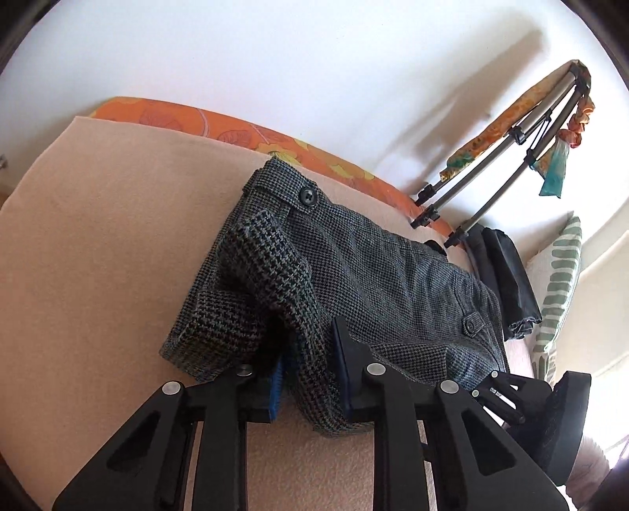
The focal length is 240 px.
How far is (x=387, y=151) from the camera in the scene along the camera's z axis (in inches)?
14.83

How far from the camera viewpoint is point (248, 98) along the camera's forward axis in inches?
11.36

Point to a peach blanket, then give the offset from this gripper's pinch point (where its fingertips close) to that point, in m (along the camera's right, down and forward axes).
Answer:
(117, 235), offset (-0.146, -0.055, 0.010)

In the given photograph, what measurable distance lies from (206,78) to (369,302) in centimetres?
36.1

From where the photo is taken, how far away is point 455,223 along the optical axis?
532 millimetres

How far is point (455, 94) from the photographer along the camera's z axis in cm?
26.9

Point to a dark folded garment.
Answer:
[507, 275]

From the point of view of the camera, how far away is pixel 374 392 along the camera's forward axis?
0.066 metres

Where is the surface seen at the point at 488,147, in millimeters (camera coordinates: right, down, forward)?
(283, -181, 275)

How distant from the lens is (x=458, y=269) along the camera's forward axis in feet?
0.977

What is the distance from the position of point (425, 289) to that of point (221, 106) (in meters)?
0.378

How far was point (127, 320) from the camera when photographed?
11.9cm

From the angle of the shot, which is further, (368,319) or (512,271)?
(512,271)

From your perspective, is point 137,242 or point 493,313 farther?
point 493,313

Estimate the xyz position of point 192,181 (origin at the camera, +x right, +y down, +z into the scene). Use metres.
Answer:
(-0.113, -0.077, 0.204)

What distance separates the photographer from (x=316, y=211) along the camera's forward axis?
0.214 metres

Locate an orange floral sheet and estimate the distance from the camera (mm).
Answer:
(235,129), 295 mm

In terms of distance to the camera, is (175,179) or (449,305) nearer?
(175,179)

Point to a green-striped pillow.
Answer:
(558, 283)

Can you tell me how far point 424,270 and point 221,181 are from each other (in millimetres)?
244

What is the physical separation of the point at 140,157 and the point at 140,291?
0.150 m
